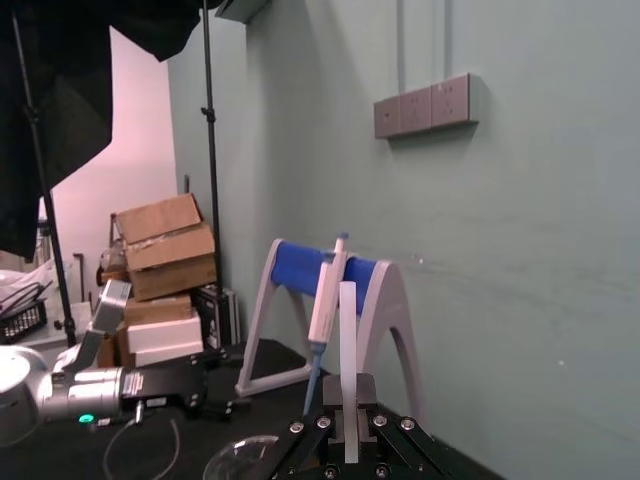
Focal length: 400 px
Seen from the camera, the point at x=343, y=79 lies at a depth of 106.5 centimetres.
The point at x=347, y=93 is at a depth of 105.4 centimetres.
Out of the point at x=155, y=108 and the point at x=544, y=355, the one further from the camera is the point at x=155, y=108.
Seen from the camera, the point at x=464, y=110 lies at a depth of 73.1 centimetres.
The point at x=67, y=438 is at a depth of 57.5 centimetres.
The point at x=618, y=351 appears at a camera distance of 59.4 centimetres.
